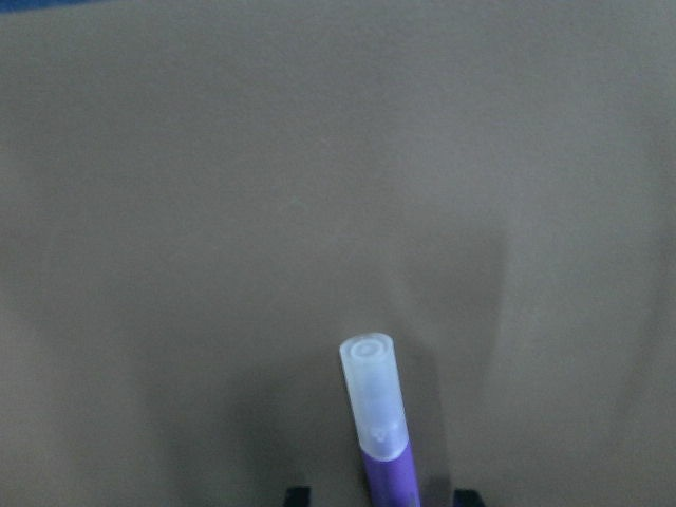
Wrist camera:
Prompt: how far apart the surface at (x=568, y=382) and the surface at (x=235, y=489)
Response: 4.6 inches.

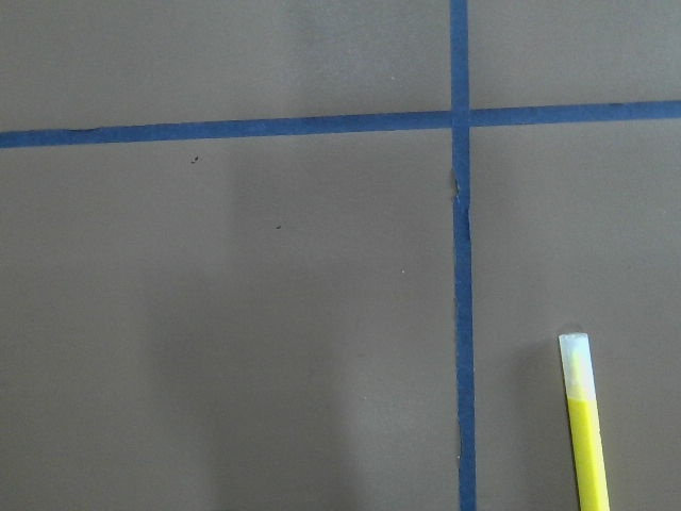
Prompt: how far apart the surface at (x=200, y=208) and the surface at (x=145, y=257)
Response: 1.8 inches.

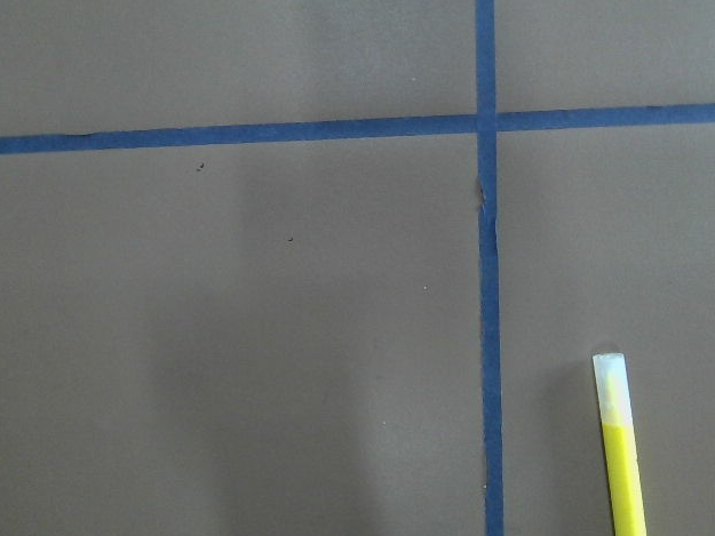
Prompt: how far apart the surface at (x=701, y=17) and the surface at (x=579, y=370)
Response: 7.9 inches.

